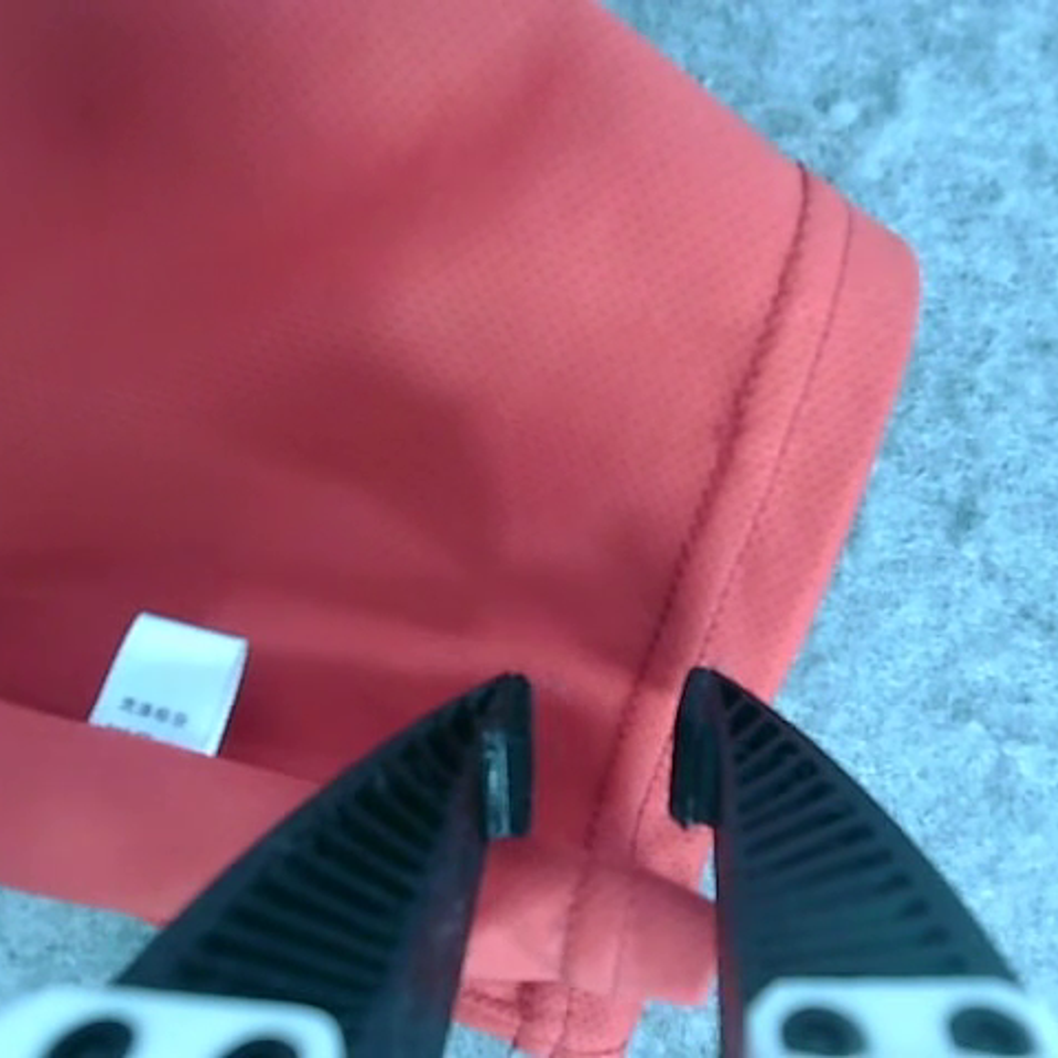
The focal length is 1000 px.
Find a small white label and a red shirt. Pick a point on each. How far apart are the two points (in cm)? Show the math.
Small white label: at (170, 684), depth ~ 13.3 cm
Red shirt: at (375, 373), depth ~ 12.9 cm
Gap across the image ~ 4.9 cm
Depth gap = 13.3 - 12.9 = 0.4 cm
Straight-line distance = sqrt(gap across the image**2 + depth gap**2) = sqrt(4.9**2 + 0.4**2) = 4.9 cm
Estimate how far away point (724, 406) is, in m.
0.133
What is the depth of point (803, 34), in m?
0.141
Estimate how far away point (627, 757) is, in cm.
13.8
